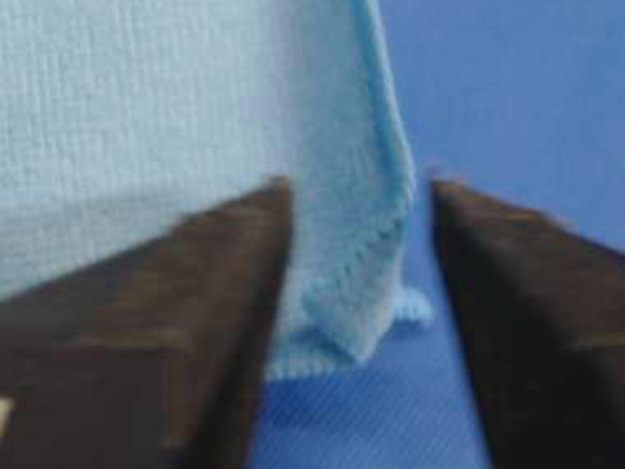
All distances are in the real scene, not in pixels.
est. distance the spot at (55, 30) to the spot at (10, 142) = 2.2 cm
depth reading for the spot at (522, 198) = 20.8 cm
the spot at (97, 178) camera depth = 18.9 cm
the spot at (314, 43) z-depth = 19.9 cm
